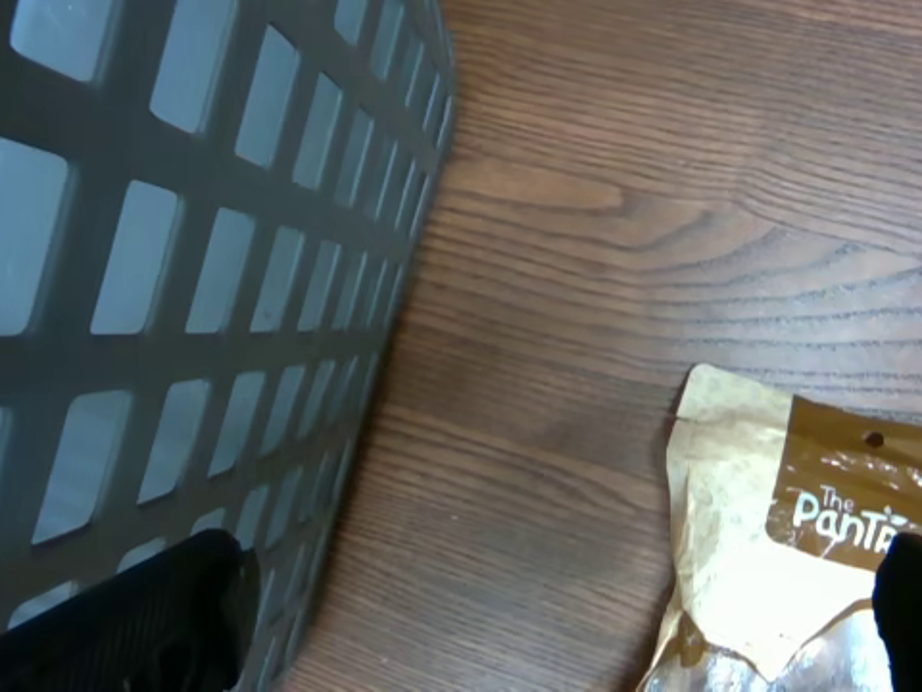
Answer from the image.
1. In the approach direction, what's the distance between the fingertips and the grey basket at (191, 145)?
about 0.049 m
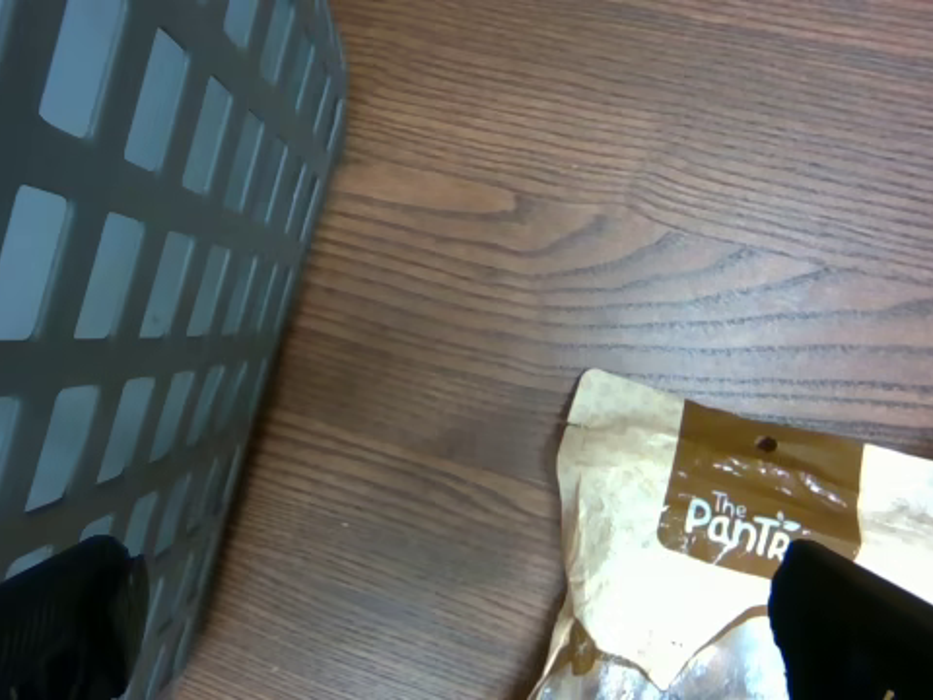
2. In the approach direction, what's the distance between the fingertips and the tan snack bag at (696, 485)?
about 0.123 m
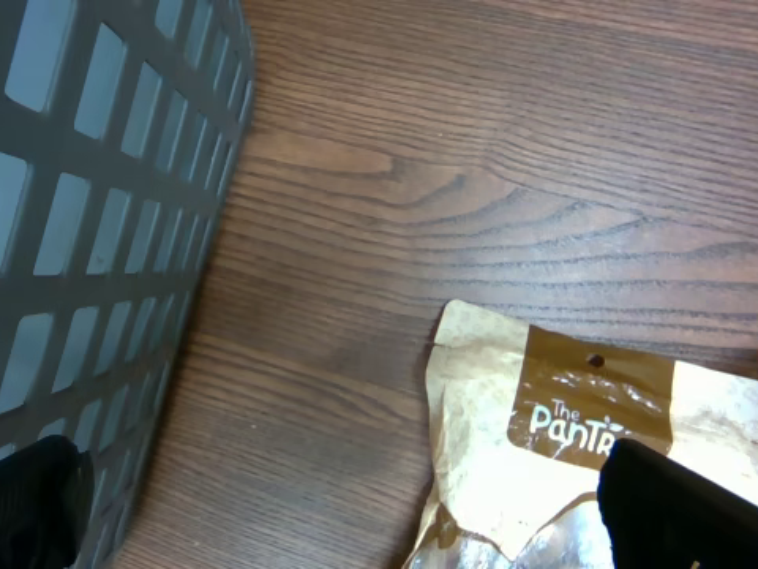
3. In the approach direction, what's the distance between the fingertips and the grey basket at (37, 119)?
about 0.048 m
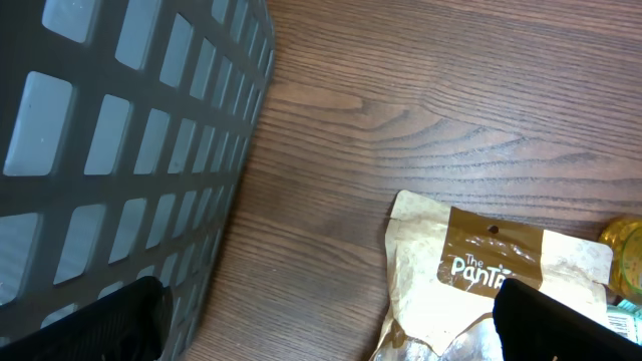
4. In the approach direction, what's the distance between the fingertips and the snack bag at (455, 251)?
about 0.122 m
